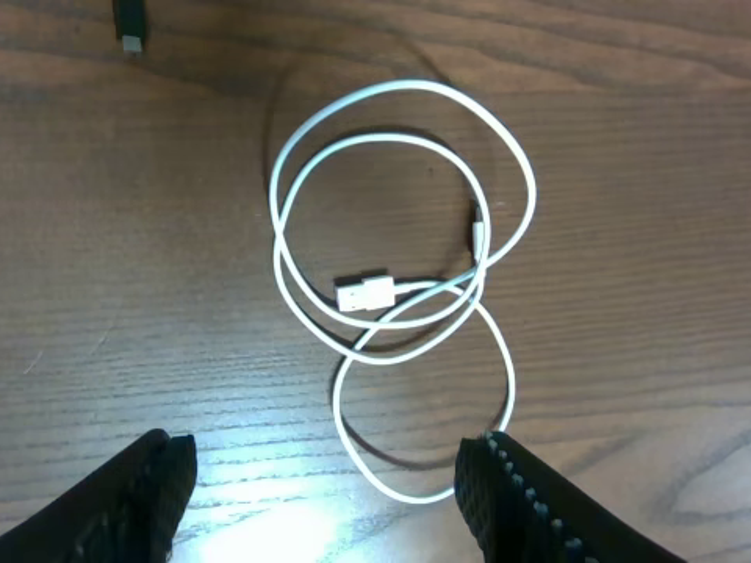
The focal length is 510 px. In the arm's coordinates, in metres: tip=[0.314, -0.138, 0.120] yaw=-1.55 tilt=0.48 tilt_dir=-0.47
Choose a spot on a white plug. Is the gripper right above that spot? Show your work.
White plug: pixel (366, 296)
Spot straight below the gripper: (254, 347)
Offset right in the image ~ 0.049 m
Offset up in the image ~ 0.023 m
Image right, in the arm's axes = (cos(yaw), sin(yaw)) = (cos(-1.55), sin(-1.55)) = (0.021, -1.000)
Image up, in the arm's axes = (-sin(yaw), cos(yaw)) = (1.000, 0.021)
Move = offset right * image right + offset up * image up = 0.049 * (0.021, -1.000) + 0.023 * (1.000, 0.021) = (0.024, -0.049) m
Target = tip + move = (0.314, -0.138) + (0.024, -0.049) = (0.338, -0.187) m
Length of the move = sqrt(0.024**2 + (-0.049)**2) = 0.055 m
Lined up (within 0.02 m)? 0.055 >= 0.02, so no
